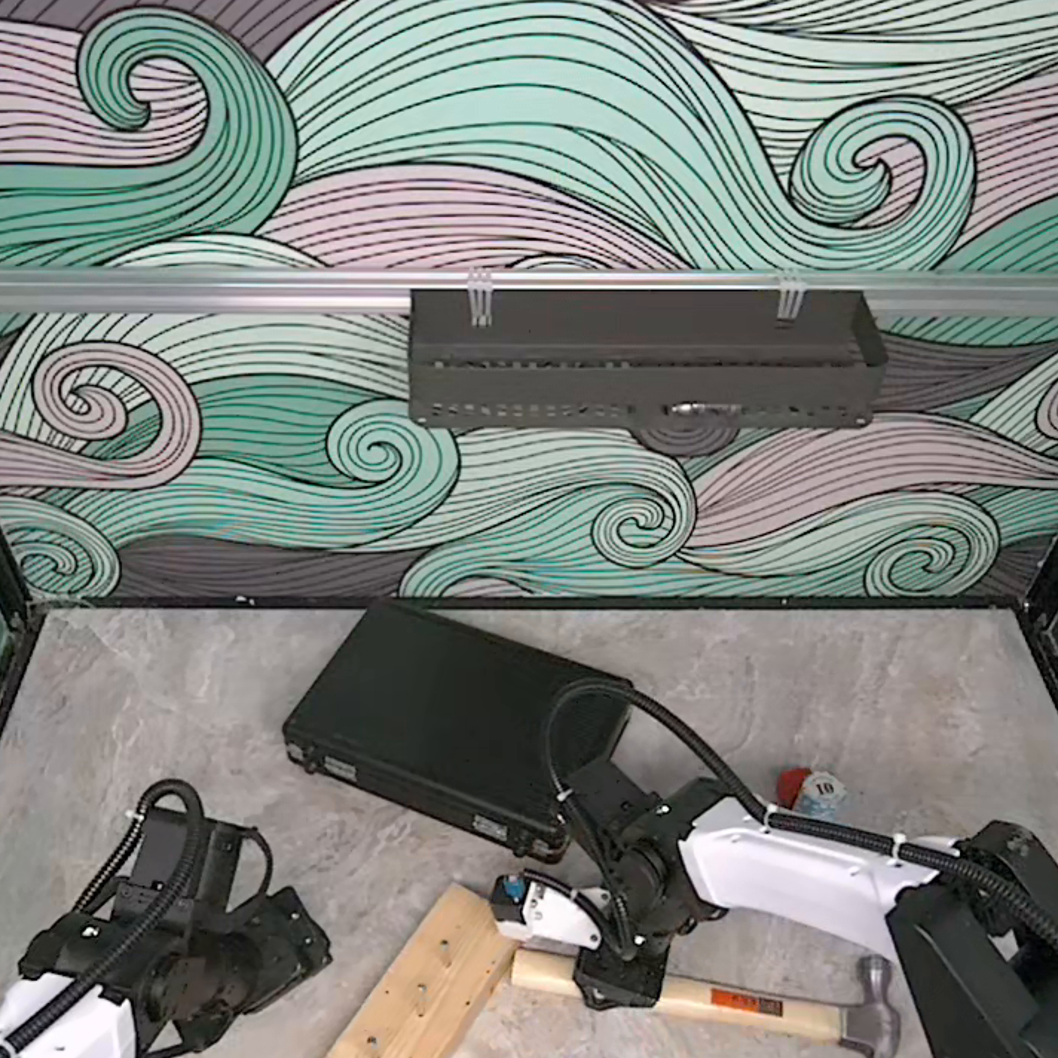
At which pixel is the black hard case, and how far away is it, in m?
(430, 711), 1.296 m
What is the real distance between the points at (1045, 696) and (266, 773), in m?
0.821
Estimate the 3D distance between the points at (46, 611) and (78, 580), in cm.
5.0
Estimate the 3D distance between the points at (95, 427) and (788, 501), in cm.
73.9
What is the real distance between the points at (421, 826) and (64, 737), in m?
0.387
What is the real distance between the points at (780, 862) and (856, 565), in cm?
71.6
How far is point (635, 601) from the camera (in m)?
1.283
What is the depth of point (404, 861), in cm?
102.3
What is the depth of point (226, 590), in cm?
126.2
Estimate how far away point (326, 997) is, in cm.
93.4
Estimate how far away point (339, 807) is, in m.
1.059
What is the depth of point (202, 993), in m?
0.683
